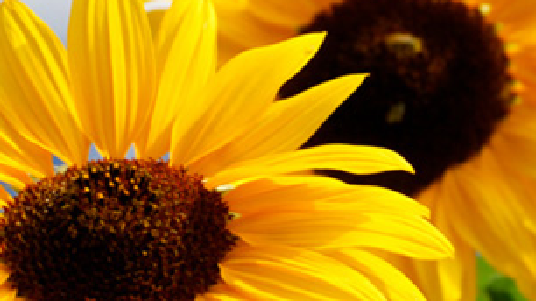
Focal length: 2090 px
camera range to the yellow sunflower at x=111, y=240 (centimeters): 46.6
the flower disc florets at x=114, y=240 camera depth (centimeters): 46.6
range to the surface at x=60, y=202 (centimeters): 48.0
